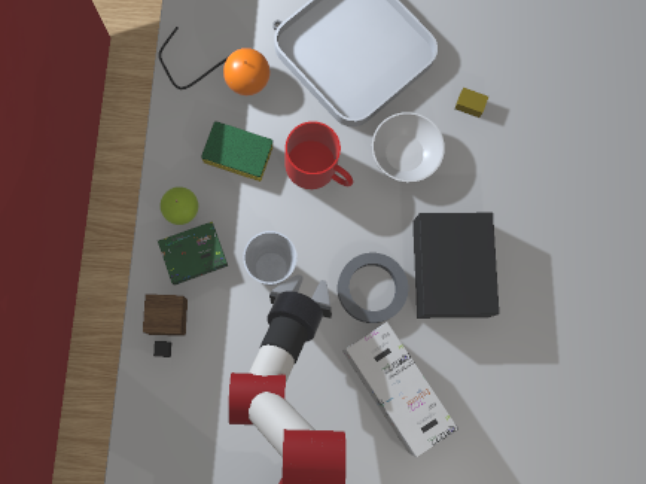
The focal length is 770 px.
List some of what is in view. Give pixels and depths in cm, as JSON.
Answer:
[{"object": "mug", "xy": [314, 157], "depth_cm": 128.4}, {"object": "box", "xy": [401, 390], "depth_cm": 114.9}, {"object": "block", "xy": [471, 102], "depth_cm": 129.2}, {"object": "bowl", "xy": [408, 146], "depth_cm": 129.5}]

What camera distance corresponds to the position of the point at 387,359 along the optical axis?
1157 millimetres

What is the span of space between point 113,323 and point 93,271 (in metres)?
0.14

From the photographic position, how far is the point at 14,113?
136.0 cm

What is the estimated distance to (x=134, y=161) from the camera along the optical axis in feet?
6.32

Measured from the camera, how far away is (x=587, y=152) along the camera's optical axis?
4.304 ft

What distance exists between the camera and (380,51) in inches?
52.13

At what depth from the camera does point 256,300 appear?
1.24m

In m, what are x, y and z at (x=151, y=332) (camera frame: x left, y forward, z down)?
(0.263, 1.169, 0.139)

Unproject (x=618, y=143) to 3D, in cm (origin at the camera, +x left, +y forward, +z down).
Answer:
(-49.1, 131.7, -16.4)

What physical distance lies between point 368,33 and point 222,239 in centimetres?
43.3

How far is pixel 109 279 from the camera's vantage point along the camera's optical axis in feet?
6.14

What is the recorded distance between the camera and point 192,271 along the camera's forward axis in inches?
47.80

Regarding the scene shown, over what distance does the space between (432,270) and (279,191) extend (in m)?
0.28

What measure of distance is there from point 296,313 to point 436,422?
27.0 cm
